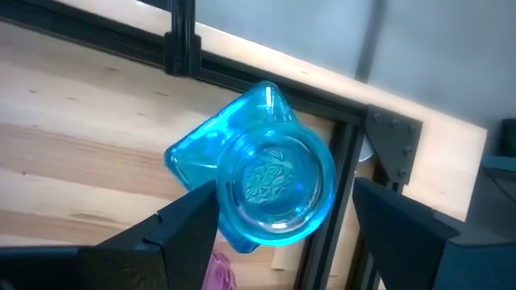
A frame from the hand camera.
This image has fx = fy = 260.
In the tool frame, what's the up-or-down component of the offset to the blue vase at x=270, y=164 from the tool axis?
up: 12 mm
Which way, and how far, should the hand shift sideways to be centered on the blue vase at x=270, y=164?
left: 7 mm
